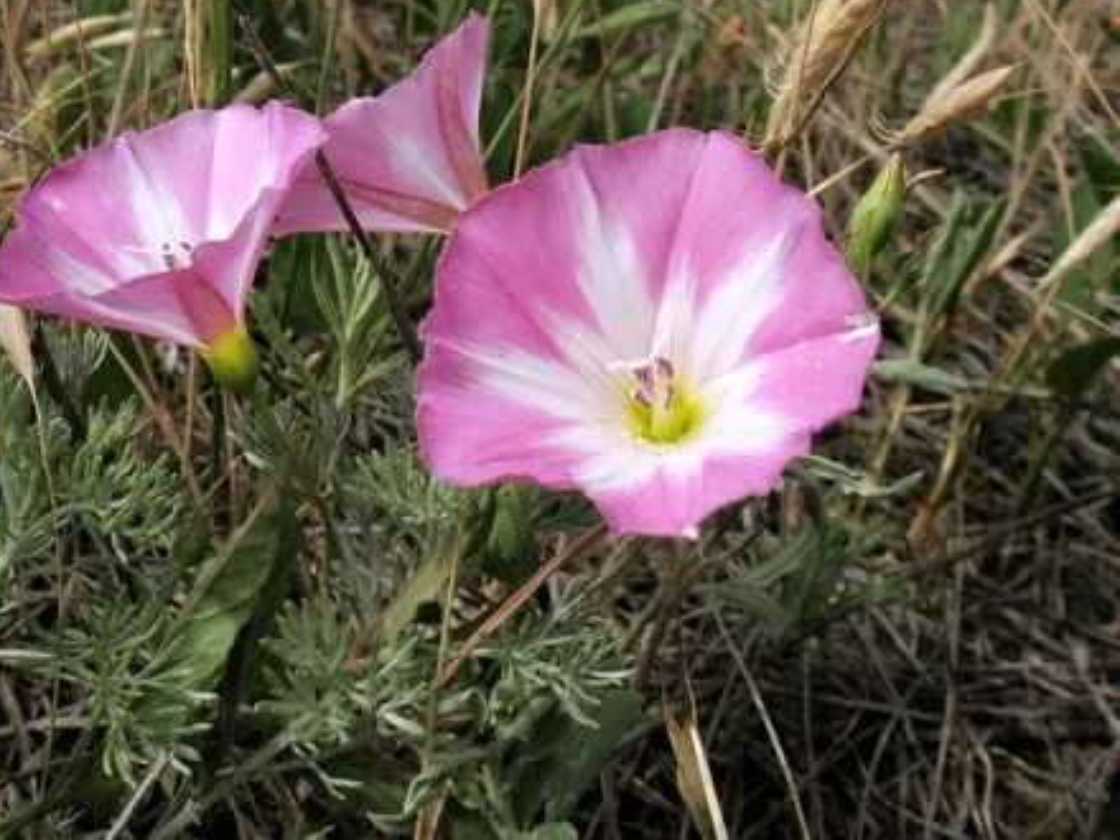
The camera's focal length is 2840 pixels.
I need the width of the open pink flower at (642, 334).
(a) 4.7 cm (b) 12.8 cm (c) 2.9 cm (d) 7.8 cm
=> c
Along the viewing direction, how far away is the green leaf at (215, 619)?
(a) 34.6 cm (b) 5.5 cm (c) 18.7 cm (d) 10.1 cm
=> c
